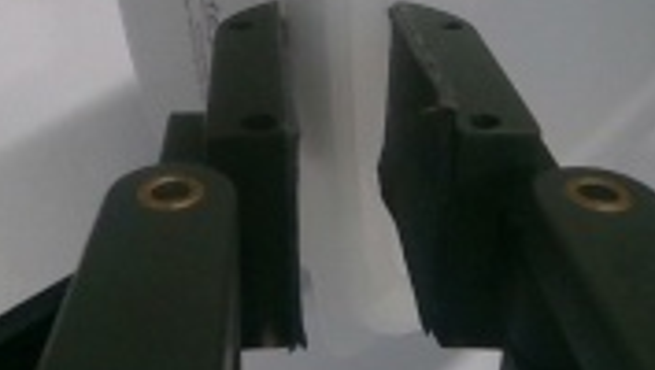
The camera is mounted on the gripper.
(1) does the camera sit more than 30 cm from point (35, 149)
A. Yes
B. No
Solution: B.
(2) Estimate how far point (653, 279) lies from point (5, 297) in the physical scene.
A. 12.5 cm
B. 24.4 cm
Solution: A.
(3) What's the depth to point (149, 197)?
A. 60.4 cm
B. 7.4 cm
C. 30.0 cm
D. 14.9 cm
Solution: B.
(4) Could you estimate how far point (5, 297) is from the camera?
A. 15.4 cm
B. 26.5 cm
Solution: A.
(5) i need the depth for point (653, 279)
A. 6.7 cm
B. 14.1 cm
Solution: A.
